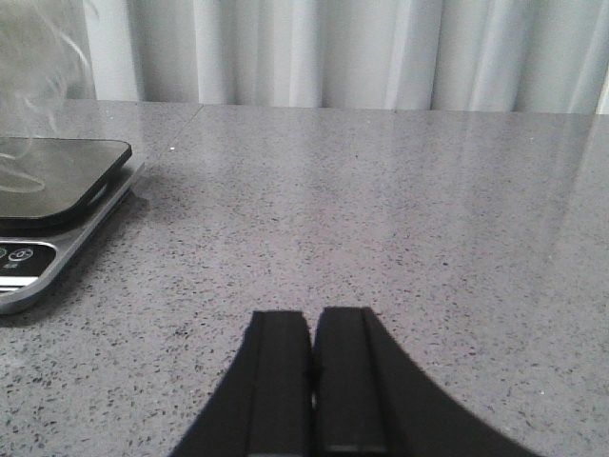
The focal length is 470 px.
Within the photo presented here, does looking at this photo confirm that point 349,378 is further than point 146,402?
No

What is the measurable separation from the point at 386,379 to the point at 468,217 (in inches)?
12.46

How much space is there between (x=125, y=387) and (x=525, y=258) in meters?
0.259

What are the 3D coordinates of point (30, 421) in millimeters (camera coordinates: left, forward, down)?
(111, 193, 83)

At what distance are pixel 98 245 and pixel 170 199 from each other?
0.082 meters

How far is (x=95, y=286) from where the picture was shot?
0.907 feet

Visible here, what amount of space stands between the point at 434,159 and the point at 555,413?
32.6 cm

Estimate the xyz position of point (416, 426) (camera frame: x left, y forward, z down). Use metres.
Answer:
(-0.016, 0.067, 0.029)

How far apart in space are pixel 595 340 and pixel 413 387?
22.1 centimetres

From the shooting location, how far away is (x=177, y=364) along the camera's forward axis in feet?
0.731

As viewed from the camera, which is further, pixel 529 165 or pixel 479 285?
pixel 529 165

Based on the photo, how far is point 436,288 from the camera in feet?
0.935

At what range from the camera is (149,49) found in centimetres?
67.3

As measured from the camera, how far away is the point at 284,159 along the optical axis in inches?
18.94

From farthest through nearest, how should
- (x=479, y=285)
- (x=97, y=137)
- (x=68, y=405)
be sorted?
1. (x=97, y=137)
2. (x=479, y=285)
3. (x=68, y=405)

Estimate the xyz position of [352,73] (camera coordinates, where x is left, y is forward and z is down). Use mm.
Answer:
(-75, 692, -211)

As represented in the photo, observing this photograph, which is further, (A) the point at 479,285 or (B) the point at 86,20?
(B) the point at 86,20

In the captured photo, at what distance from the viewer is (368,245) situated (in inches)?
12.94

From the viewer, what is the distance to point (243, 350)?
9.1 cm

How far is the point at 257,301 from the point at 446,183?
24.5 centimetres

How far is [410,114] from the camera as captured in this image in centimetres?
66.1

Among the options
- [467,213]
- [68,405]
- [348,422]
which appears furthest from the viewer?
[467,213]

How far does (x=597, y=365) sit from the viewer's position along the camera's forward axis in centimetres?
23.1
